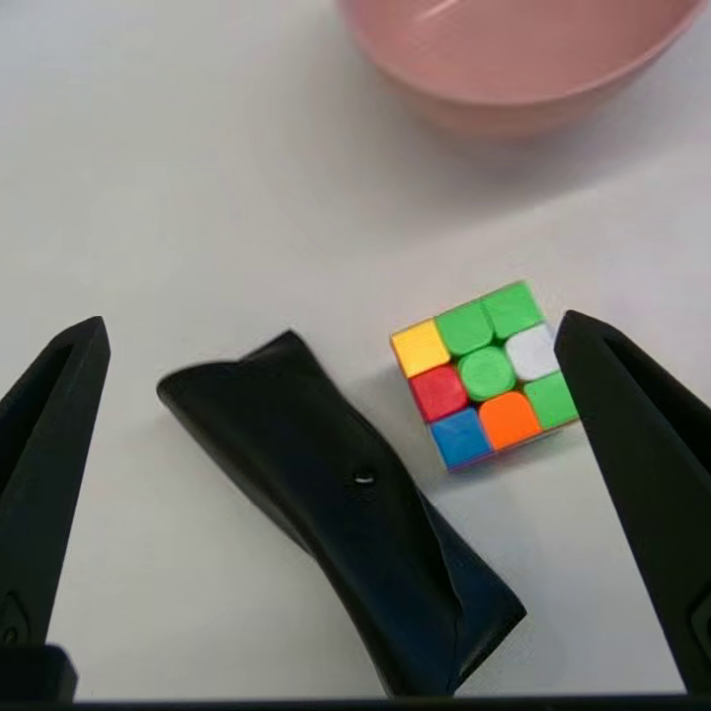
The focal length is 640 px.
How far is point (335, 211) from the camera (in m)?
0.320
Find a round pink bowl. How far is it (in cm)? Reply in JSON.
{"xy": [503, 65], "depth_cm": 31.1}
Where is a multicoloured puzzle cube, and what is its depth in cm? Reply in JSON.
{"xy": [476, 361], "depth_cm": 23.4}
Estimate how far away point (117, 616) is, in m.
0.308
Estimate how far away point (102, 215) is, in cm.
35.5
